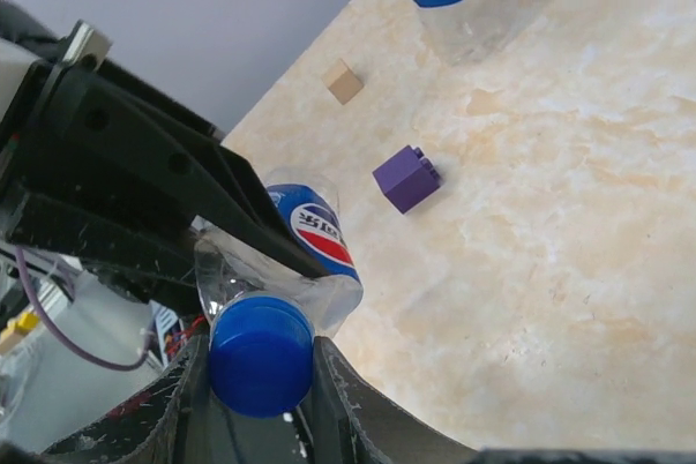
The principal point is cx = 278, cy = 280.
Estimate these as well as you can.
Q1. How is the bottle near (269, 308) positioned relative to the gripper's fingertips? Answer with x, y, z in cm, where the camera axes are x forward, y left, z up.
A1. (-0.9, -0.1, 1.3)

